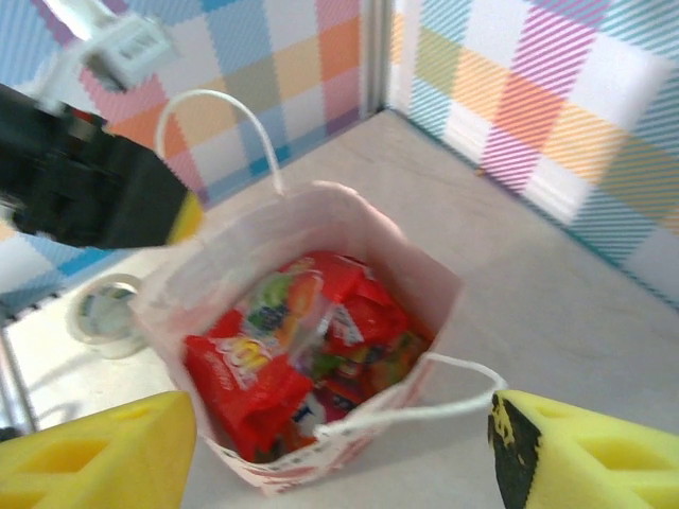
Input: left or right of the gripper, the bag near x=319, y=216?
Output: left
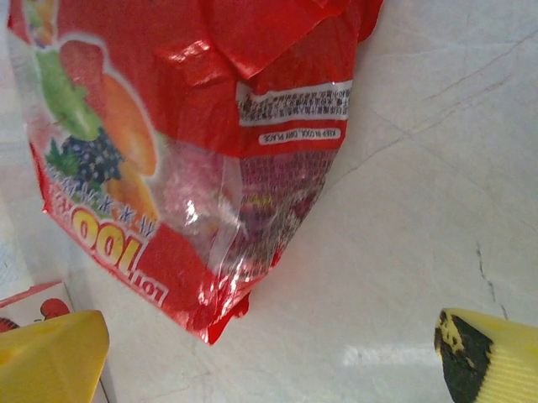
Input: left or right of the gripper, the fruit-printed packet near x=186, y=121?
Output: left
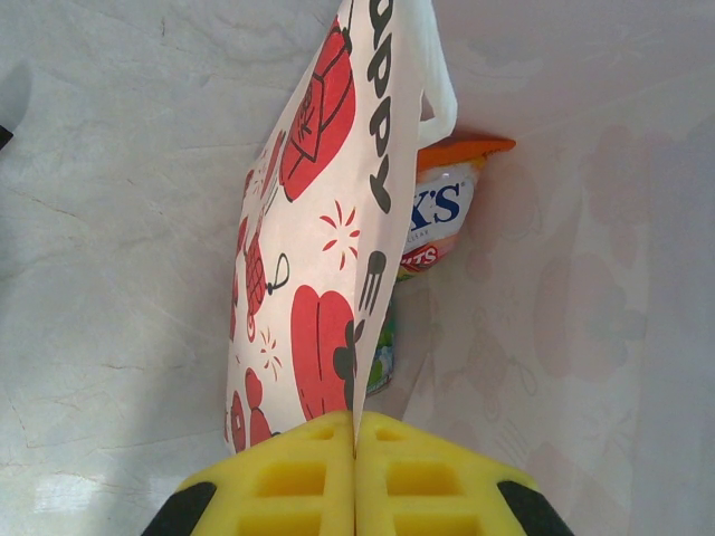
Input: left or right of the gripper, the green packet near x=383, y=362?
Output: right
